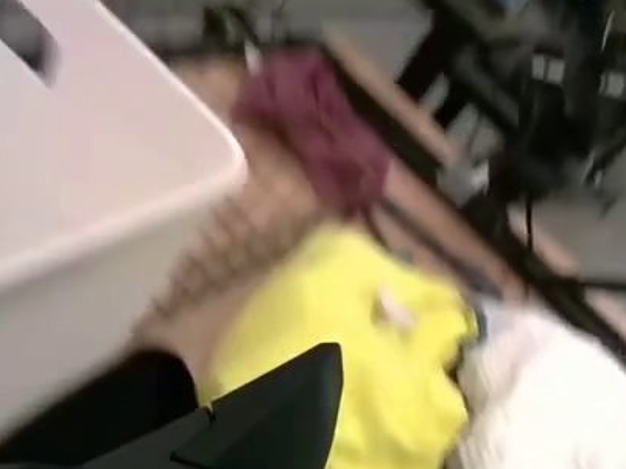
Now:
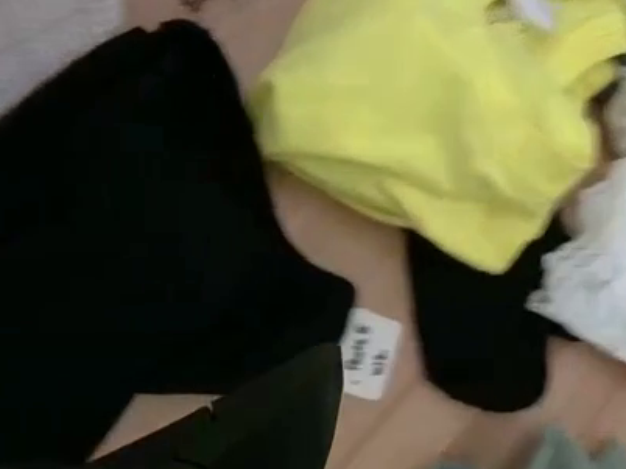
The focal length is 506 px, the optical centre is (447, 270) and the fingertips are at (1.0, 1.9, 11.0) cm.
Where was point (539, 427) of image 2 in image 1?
out of view
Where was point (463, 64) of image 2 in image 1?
[367, 359]
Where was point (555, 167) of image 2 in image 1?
[442, 425]
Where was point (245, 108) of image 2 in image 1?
[194, 404]
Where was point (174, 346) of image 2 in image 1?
out of view
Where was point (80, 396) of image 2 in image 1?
out of view
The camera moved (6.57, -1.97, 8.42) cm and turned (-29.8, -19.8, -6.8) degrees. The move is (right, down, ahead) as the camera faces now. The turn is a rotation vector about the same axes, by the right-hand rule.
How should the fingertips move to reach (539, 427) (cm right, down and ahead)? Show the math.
In image 1: out of view, so can't triangulate
Depth by eye ≈ 35.0 cm
Right of the camera = (x - centre x) * depth / focal length = (539 - 447) * 35.0 / 506 = 6.4 cm
Down from the camera = (y - centre y) * depth / focal length = (427 - 270) * 35.0 / 506 = 10.9 cm
From the fingertips = (right, down, depth) - fingertips = (6.4, 10.9, 35.0) - (1.0, 1.9, 11.0) = (5.4, 9.0, 24.0) cm
Between the fingers? no
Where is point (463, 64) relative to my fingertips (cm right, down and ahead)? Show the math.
In image 1: (367, 359)
Lens distortion: small
Without the rotation = (367, 359) rotated by (29.8, 19.8, 6.8) degrees = (554, 85)
Parallax in x = 554 - 463 = 91 px
Pixels from centre = 554 - 447 = 107 px
Depth = (focal length * move right - pixels from centre * move ahead) / parallax = (506 * 6.57 - 107 * 8.42) / 91 = (3324.42 - 900.94) / 91 = 2423.48 / 91 = 26.6 cm
Right of the camera = (x - centre x) * depth / focal length = (463 - 447) * 26.6 / 506 = 0.8 cm
Down from the camera = (y - centre y) * depth / focal length = (64 - 270) * 26.6 / 506 = -10.8 cm
From the fingertips = (right, down, depth) - fingertips = (0.8, -10.8, 26.6) - (1.0, 1.9, 11.0) = (-0.2, -12.7, 15.6) cm
Between the fingers? no
